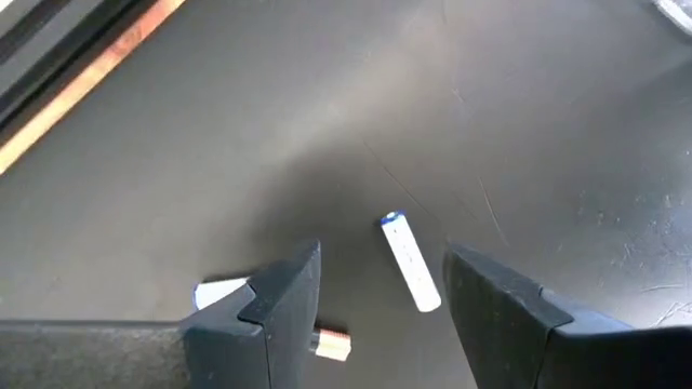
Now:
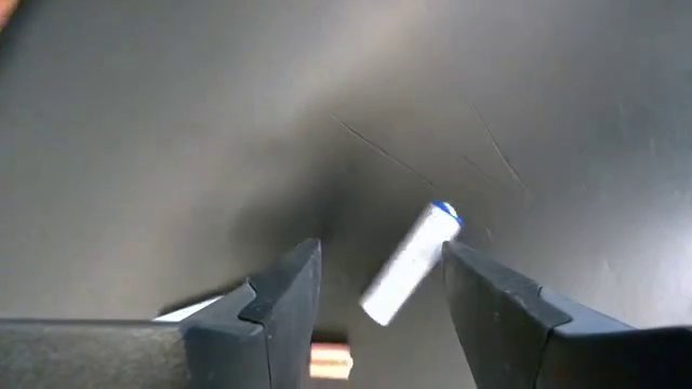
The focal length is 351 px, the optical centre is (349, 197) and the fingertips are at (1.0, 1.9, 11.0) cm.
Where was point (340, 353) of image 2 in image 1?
[340, 341]
